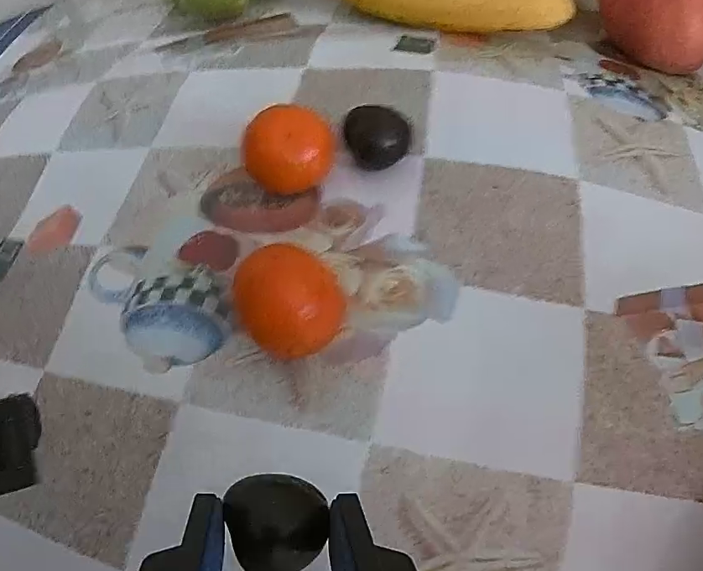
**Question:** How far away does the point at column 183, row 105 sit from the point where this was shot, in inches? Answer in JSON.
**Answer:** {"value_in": 10.1}

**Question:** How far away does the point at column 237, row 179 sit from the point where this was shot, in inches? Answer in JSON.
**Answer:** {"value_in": 8.7}

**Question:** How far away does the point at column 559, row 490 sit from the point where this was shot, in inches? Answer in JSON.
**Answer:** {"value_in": 5.5}

